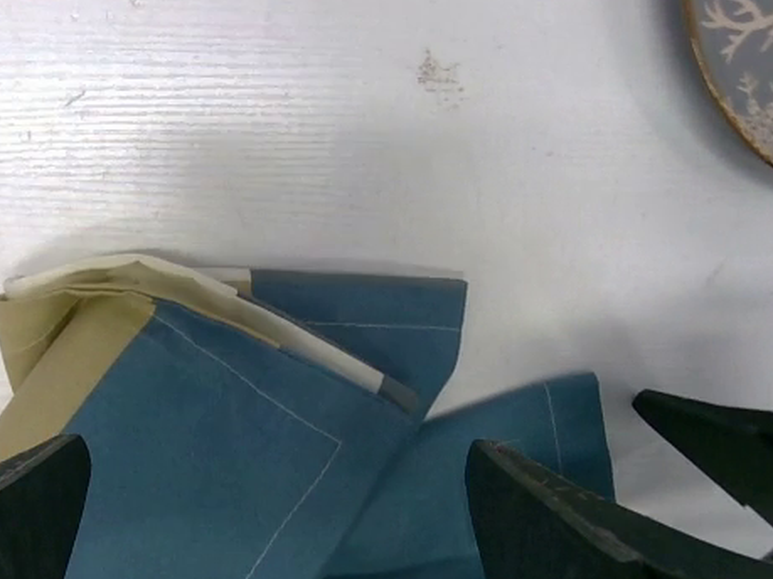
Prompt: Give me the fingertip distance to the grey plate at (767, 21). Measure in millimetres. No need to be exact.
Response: 255 mm

